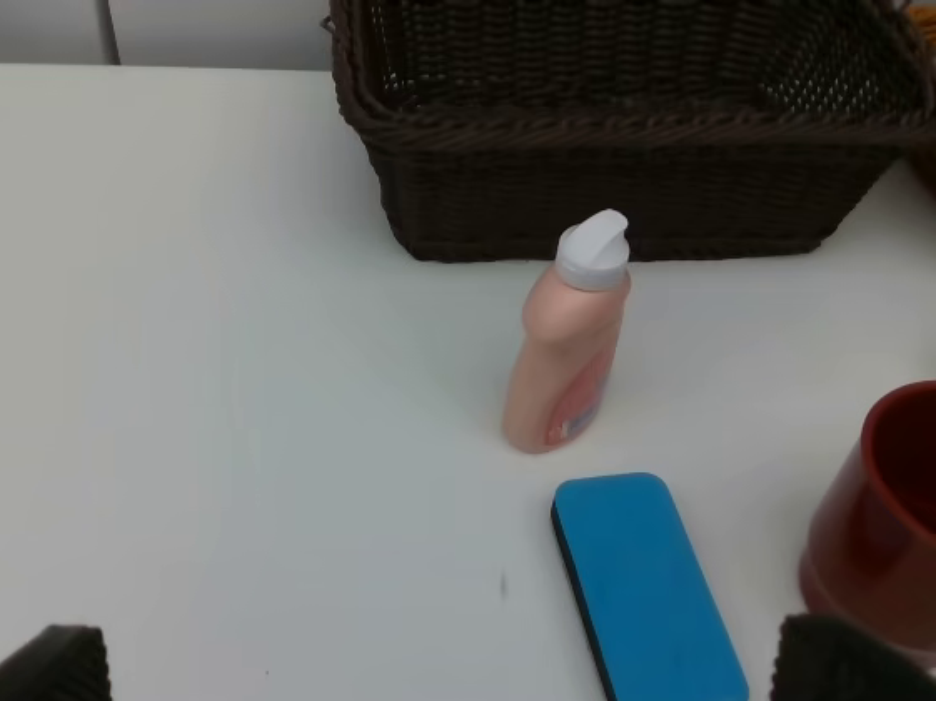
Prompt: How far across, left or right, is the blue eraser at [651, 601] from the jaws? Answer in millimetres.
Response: Right by 95 millimetres.

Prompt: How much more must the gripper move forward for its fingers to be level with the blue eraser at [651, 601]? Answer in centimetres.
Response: 24.4 centimetres.

